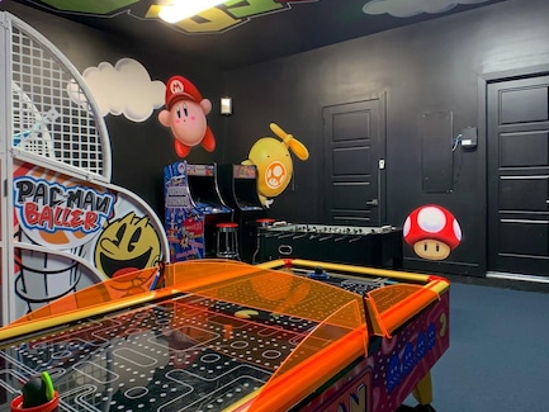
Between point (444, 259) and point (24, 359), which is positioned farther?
point (444, 259)

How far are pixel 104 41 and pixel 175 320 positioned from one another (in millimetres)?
5018

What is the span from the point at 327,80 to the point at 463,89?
1792mm

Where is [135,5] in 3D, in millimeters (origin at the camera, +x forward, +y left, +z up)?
(4594, 1544, 2214)

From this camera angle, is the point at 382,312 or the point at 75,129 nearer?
the point at 382,312

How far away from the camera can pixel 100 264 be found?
2.43 meters

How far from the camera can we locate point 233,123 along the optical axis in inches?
267

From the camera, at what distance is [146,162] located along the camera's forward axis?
227 inches

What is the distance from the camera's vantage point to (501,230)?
4525 millimetres

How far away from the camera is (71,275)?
2327 mm

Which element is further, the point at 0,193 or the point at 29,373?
the point at 0,193

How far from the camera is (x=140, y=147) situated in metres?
5.68

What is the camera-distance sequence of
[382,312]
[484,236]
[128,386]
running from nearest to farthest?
[128,386]
[382,312]
[484,236]

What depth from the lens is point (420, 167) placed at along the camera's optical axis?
5014mm

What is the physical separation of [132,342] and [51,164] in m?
1.41

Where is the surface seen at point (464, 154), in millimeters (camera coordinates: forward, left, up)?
(4697, -2124, 582)

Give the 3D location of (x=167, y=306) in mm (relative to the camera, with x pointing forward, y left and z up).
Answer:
(1520, 389, -364)

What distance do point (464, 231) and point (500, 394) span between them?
2.74m

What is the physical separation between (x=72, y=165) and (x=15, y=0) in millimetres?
3241

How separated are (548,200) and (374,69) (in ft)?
8.22

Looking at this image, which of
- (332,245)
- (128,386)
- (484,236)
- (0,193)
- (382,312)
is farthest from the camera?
(484,236)

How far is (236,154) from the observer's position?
6767mm

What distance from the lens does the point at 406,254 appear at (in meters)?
5.10
